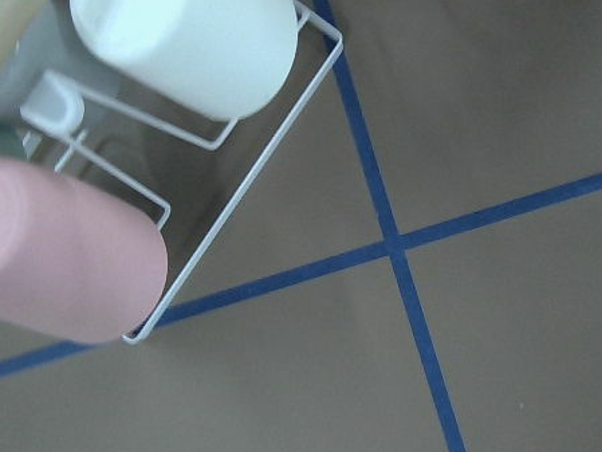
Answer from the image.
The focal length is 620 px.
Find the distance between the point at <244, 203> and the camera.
approximately 39.4 centimeters

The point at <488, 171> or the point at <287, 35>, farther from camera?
the point at <488, 171>

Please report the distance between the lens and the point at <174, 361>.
approximately 39.3 centimeters

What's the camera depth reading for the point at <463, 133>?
approximately 38.2 centimeters

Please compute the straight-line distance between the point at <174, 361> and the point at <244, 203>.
approximately 10.8 centimeters

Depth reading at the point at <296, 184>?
approximately 39.1 centimeters

